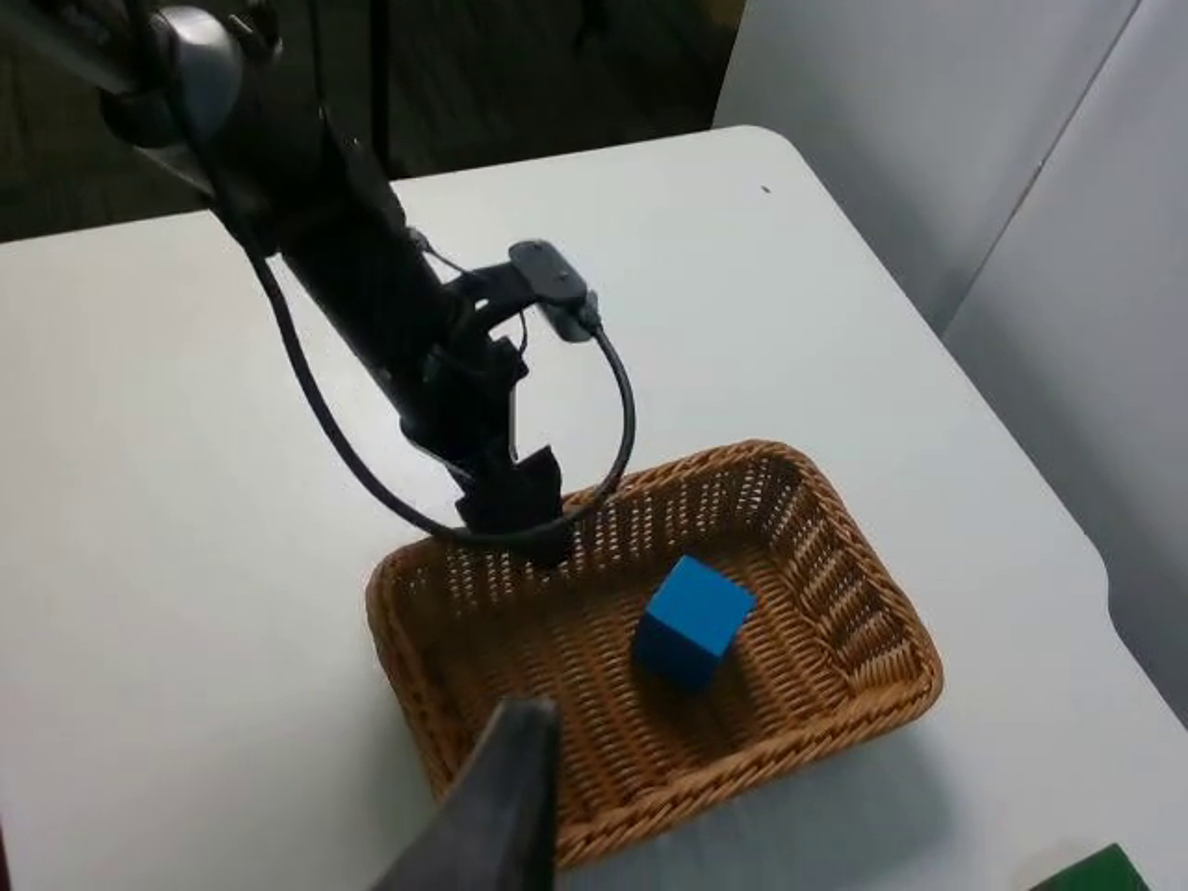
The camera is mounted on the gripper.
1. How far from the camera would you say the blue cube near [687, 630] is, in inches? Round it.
About 25 inches.
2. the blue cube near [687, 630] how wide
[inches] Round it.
Close to 2 inches.
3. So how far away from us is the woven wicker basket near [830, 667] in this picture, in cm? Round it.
Approximately 70 centimeters.
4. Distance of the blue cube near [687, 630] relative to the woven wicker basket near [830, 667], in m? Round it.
Close to 0.12 meters.
